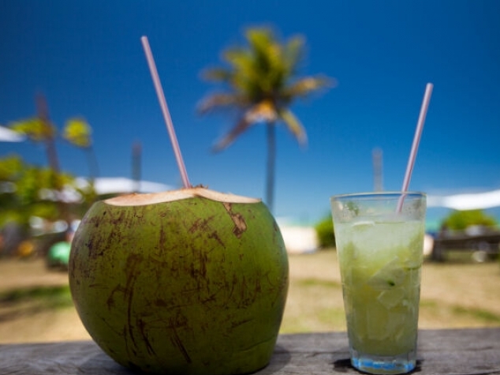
the green coconut at 180,281 width: 16 centimeters
the pale green drink at 380,276 width: 6 centimeters
the pale green drink at 380,276 tip-to-tip length: 14 centimeters
